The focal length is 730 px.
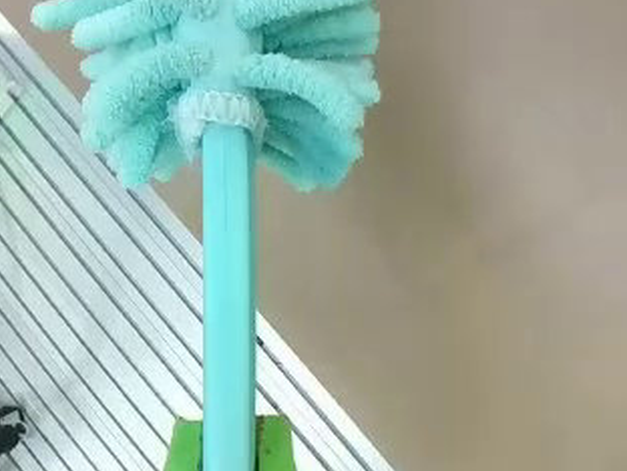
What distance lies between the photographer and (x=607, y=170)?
436 millimetres

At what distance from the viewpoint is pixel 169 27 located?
0.414 feet

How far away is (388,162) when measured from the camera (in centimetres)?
47.0

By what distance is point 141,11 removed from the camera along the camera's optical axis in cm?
12.3

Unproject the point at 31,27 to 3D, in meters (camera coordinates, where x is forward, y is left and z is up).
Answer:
(0.520, 0.217, 0.165)

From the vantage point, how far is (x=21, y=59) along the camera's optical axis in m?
0.672

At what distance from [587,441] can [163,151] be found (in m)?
0.418

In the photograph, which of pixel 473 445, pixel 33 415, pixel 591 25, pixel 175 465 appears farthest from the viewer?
pixel 33 415

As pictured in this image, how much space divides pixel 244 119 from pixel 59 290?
630 millimetres

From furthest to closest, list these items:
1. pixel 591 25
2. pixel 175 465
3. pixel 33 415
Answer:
pixel 33 415 → pixel 591 25 → pixel 175 465

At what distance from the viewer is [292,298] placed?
19.51 inches

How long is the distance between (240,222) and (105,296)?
598 millimetres

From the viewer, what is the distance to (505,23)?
0.442 metres

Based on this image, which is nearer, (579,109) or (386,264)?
(579,109)

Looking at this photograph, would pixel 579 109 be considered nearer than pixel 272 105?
No

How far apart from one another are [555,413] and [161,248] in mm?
386

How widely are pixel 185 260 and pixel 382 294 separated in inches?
9.73

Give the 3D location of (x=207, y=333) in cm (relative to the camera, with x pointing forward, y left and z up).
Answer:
(12.1, 1.8, -1.7)

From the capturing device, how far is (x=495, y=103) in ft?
1.474

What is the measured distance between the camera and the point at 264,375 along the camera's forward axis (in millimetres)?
661

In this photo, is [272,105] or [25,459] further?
[25,459]

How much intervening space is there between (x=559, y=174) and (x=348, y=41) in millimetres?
343

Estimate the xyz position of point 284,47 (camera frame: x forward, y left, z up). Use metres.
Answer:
(0.133, 0.005, 0.035)
